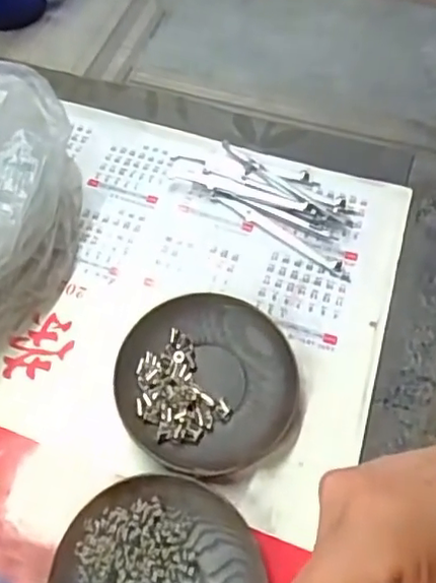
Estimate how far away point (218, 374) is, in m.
0.40
